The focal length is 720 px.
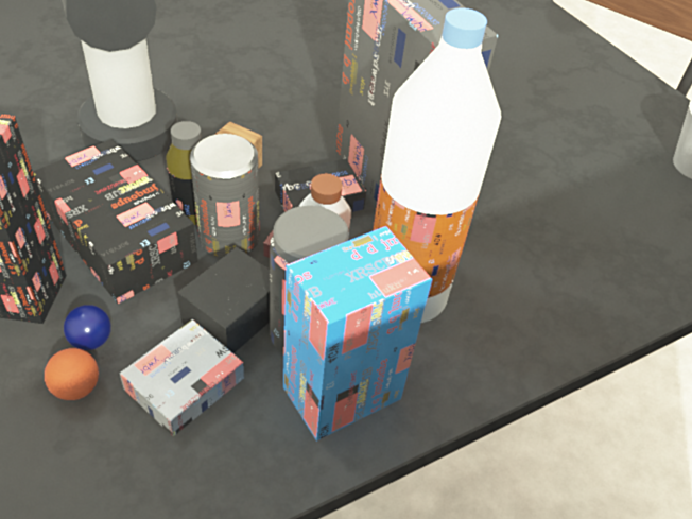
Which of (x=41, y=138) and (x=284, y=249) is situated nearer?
(x=284, y=249)

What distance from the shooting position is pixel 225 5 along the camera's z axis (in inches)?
44.35

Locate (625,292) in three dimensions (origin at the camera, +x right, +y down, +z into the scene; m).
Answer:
(0.301, 0.036, 0.786)

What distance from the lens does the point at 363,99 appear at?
2.626ft

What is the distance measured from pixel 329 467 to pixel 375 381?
8.5 centimetres

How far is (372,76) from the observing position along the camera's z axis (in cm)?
76.8

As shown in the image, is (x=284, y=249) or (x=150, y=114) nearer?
(x=284, y=249)

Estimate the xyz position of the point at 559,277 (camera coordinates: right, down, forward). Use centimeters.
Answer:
(23.3, 2.0, 79.3)

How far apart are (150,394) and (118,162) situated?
0.917ft

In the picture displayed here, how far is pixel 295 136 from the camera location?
0.922 m

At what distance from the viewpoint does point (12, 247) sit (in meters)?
0.615

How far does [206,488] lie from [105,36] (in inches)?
18.47

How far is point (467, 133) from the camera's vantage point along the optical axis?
0.561 m

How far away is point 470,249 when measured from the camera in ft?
2.659

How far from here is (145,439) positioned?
2.046ft

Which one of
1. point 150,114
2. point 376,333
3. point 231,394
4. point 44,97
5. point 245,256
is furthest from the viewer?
point 44,97

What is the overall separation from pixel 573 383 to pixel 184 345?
1.234 feet
